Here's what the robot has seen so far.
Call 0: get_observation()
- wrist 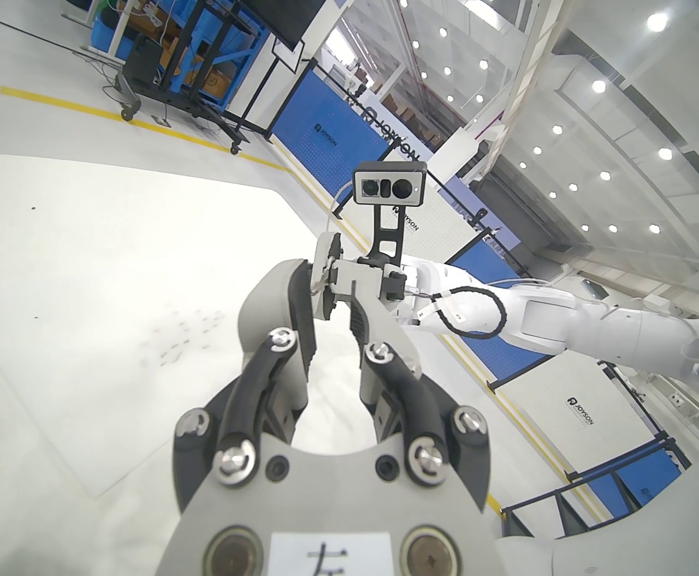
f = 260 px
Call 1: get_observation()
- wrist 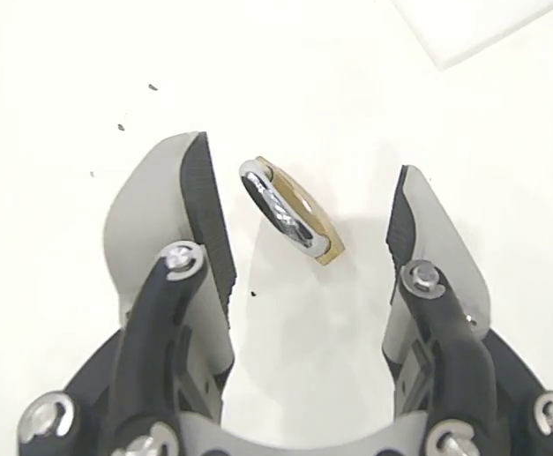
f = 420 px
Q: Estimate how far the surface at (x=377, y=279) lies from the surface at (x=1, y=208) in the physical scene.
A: 0.18 meters
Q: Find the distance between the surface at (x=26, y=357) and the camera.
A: 0.21 meters
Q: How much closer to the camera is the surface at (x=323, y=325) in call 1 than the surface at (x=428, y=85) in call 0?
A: 5.34 meters
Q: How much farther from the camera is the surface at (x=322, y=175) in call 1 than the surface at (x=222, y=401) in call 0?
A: 0.10 meters
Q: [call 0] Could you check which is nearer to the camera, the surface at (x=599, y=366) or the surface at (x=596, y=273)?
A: The surface at (x=599, y=366)
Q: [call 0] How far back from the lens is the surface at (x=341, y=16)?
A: 2.75 meters
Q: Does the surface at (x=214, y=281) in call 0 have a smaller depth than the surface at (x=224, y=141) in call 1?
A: No
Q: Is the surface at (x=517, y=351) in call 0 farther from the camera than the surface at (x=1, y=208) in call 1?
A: Yes
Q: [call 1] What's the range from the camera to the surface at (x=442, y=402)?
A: 0.07 meters
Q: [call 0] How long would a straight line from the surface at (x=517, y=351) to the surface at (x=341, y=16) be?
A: 4.27 meters
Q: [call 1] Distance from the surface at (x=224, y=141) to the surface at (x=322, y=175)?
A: 0.05 meters
